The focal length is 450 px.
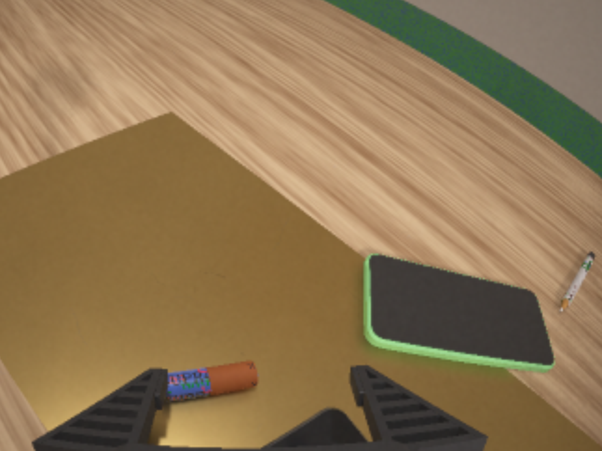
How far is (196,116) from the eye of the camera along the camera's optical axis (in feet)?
1.272

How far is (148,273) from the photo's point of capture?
25.9 centimetres

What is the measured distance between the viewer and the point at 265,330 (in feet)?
0.837

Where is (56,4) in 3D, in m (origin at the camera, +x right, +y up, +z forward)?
(-0.328, 0.301, 0.503)

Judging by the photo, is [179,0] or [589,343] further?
[179,0]

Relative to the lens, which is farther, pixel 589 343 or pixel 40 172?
pixel 589 343

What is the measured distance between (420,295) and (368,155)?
0.164 meters

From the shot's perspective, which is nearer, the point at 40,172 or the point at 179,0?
the point at 40,172

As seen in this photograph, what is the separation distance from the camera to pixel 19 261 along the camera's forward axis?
0.767 ft

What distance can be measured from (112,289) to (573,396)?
0.321 metres

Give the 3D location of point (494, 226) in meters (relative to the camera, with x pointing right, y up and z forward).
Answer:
(0.179, -0.003, 0.394)

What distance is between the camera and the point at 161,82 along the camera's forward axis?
0.414 meters

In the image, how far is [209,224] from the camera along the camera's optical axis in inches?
11.84

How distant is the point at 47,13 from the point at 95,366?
1.609 feet

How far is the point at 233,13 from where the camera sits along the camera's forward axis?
23.67 inches

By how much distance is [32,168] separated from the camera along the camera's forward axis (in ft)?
0.945

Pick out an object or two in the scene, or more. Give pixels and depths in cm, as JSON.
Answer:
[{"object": "battery", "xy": [211, 381], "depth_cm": 20.9}, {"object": "pen", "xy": [576, 280], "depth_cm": 36.0}, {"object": "phone", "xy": [453, 315], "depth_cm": 29.1}]

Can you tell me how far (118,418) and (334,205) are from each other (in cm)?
24.1
